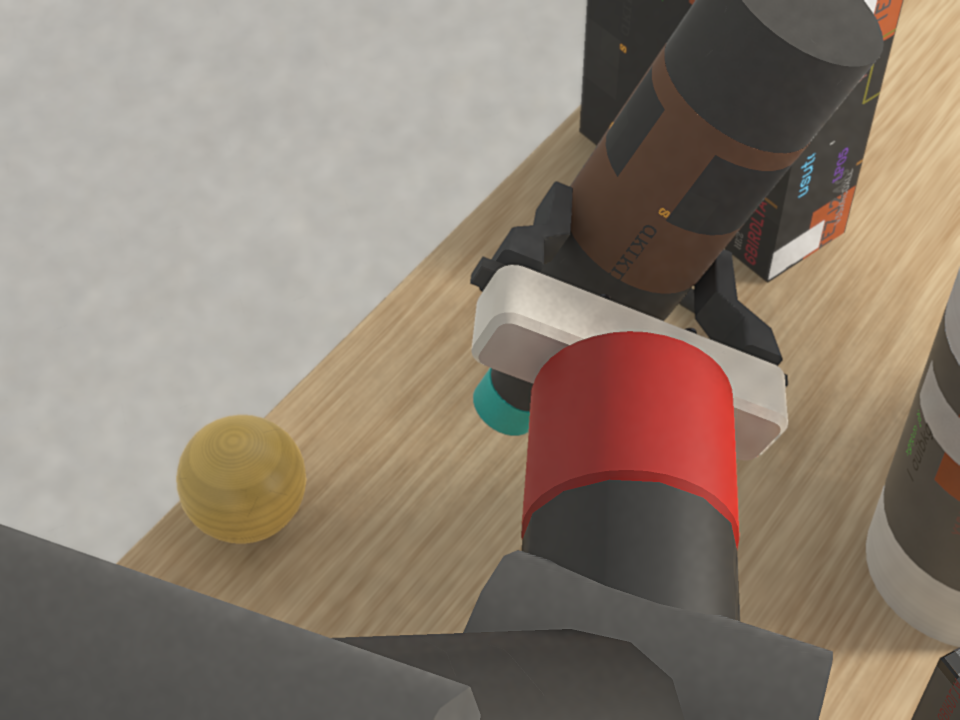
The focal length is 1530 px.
[INFO] true distance the ball at 241,478 to the bottle at 698,155 (cm): 25.0
[INFO] measured depth of the bottle at 698,155 (cm): 51.3
[INFO] depth to the point at 481,170 (cm): 193.7
[INFO] depth of the point at 711,502 (cm): 46.2
[INFO] camera range to the point at 99,103 (cm): 202.3
